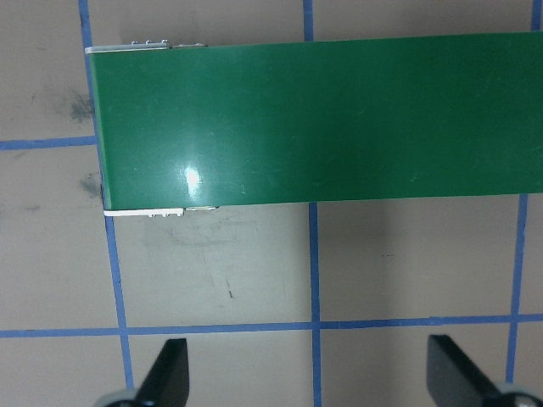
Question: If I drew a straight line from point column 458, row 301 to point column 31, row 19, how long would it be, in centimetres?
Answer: Looks like 58.8 centimetres.

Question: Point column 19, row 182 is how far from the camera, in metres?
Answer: It's roughly 0.462 metres from the lens.

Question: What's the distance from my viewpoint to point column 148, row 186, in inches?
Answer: 15.3 inches from the camera.

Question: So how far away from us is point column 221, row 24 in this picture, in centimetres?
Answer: That's 42.6 centimetres.

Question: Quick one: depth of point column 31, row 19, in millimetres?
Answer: About 429 millimetres from the camera.

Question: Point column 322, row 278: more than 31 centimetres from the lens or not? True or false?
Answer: True.

